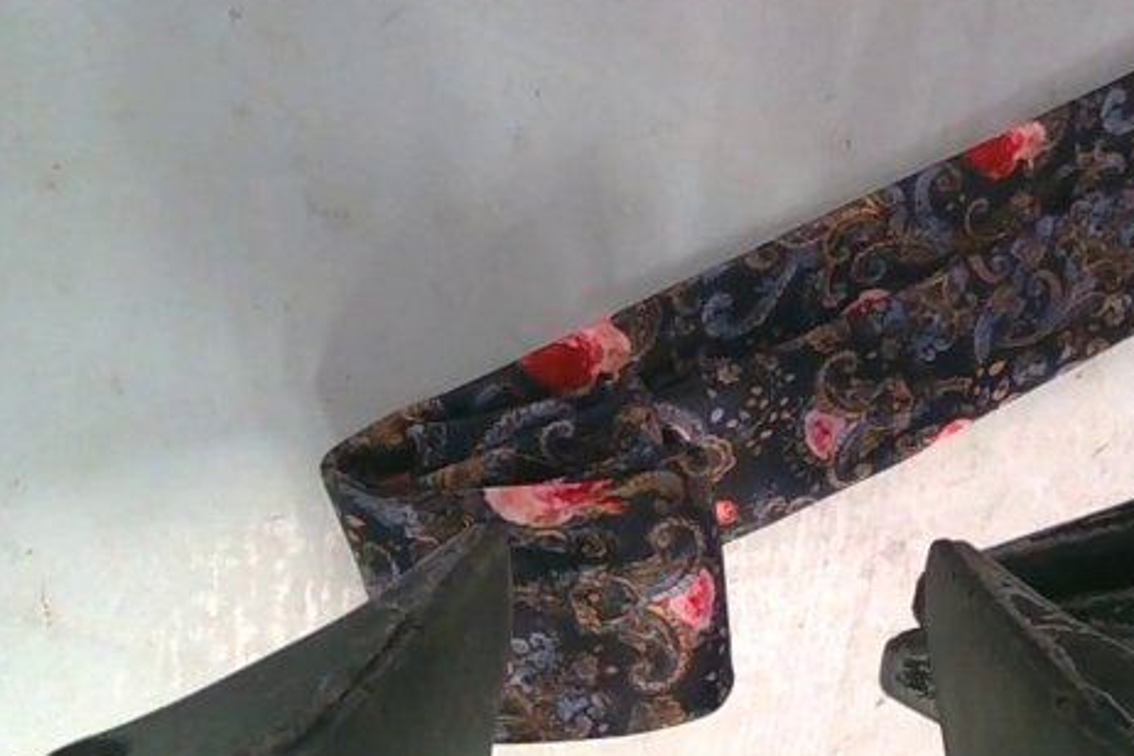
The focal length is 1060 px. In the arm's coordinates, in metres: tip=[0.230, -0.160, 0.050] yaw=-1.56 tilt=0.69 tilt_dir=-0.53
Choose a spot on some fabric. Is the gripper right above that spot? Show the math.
Fabric: at (816, 359)
Going straight down, the gripper lands at: (694, 547)
Gap right in the image ≈ 0.034 m
Gap up in the image ≈ 0.019 m
Image right, in the arm's axes = (cos(yaw), sin(yaw)) = (cos(-1.56), sin(-1.56)) = (0.011, -1.000)
Image up, in the arm's axes = (-sin(yaw), cos(yaw)) = (1.000, 0.011)
Move = gap right × image right + gap up × image up = 0.034 × (0.011, -1.000) + 0.019 × (1.000, 0.011) = (0.019, -0.034) m
Goal = tip + move = (0.230, -0.160) + (0.019, -0.034) = (0.249, -0.194) m
Distance to move = √(0.019² + (-0.034)²) = 0.039 m
Lined up (within 0.02 m)? 0.039 ≥ 0.02, so no
